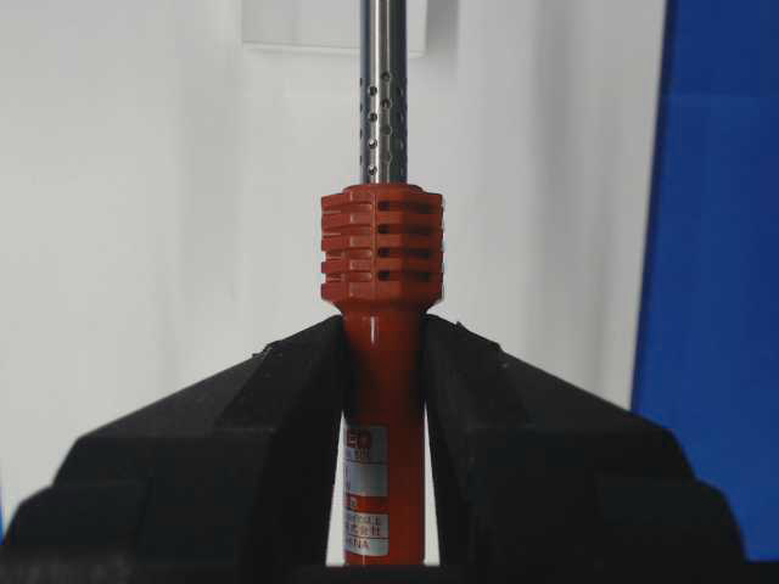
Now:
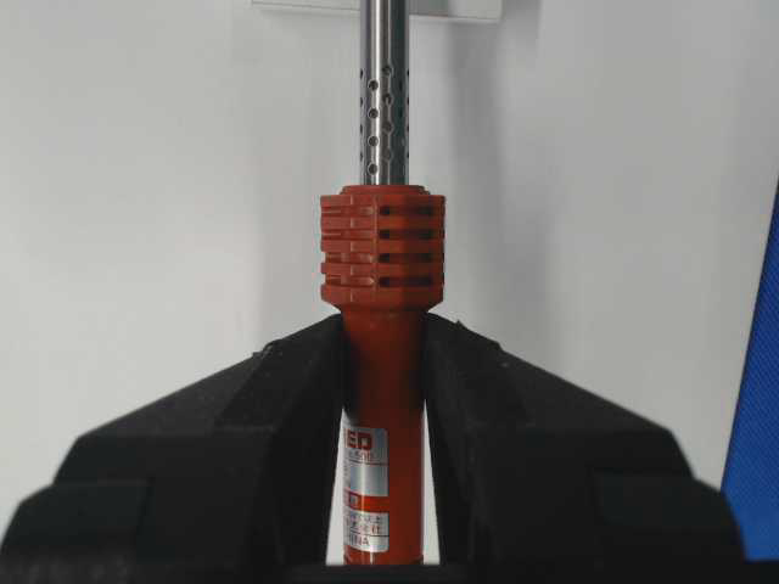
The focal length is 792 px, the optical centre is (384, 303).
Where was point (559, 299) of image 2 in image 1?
[489, 278]
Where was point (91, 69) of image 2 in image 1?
[122, 100]
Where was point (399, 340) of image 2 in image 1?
moved
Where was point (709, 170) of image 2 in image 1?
[601, 175]
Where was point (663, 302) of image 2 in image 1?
[572, 280]
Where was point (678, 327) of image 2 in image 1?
[585, 300]
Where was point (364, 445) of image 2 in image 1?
moved
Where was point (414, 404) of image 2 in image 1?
moved
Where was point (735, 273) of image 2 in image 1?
[628, 256]
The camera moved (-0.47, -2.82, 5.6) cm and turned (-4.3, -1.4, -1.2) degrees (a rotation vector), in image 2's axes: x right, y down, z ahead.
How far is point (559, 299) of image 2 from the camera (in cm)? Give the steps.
Same point in image 1: (489, 278)
Lens distortion: small
With the camera's turn undone = (489, 278) rotated by (4.3, 1.4, 1.2) degrees = (510, 220)
Disparity in y = 220 − 299 = -79 px
Pixels from centre = 220 − 303 = -83 px
Depth = (focal length × move down − pixels from centre × move ahead) ÷ disparity = (792 × (-2.82) − (-83) × 5.6) ÷ (-79) = (-2233.44 − (-464.8)) ÷ (-79) = -1768.64 ÷ (-79) = 22.4 cm
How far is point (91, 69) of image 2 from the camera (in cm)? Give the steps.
Same point in image 1: (122, 100)
Lens distortion: small
With the camera's turn undone = (122, 100) rotated by (4.3, 1.4, 1.2) degrees = (143, 32)
Disparity in x = 143 − 91 = 52 px
Pixels from centre = 143 − 384 = -241 px
Depth = (focal length × move right − pixels from centre × move ahead) ÷ disparity = (792 × (-0.47) − (-241) × 5.6) ÷ 52 = (-372.24 − (-1349.6)) ÷ 52 = 977.36 ÷ 52 = 18.8 cm
